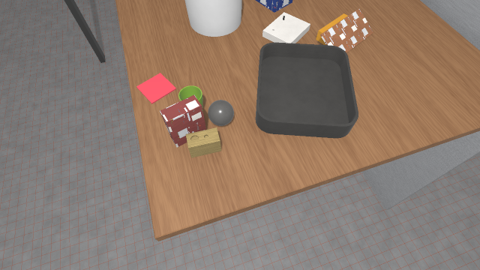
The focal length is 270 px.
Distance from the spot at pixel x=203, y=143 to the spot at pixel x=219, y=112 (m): 0.077m
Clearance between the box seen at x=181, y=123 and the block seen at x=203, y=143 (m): 0.008m
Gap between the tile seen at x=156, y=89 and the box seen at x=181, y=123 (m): 0.108m
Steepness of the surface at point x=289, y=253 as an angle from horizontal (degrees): 0 deg
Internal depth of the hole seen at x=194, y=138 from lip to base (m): 0.004m
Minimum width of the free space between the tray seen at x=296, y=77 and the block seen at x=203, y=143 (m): 0.093m
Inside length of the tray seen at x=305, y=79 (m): 0.234m
